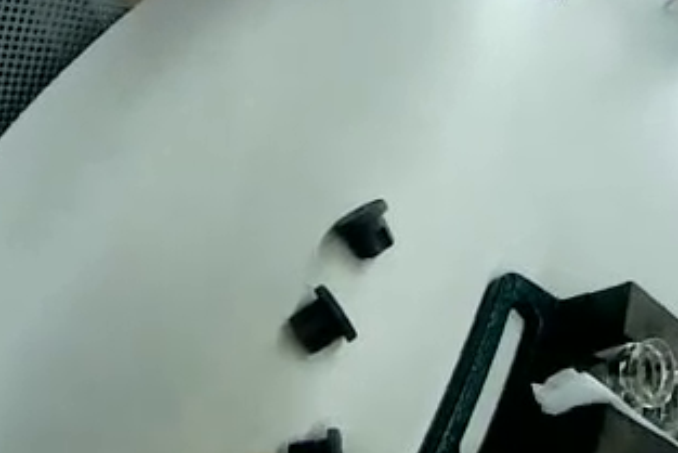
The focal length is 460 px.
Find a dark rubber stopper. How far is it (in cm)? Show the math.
Position in the image: (319, 321)
Edges: (297, 339), (342, 308)
Span in the image = √((342 − 297)² + (339 − 308)²) = 55 px
True span ≈ 1.6 cm
Distance = focal length × true span ÷ span in the image = 460 × 1.6 ÷ 55 = 13.4 cm
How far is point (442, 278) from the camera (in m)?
0.156
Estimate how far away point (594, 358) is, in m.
0.117
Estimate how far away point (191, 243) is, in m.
0.144
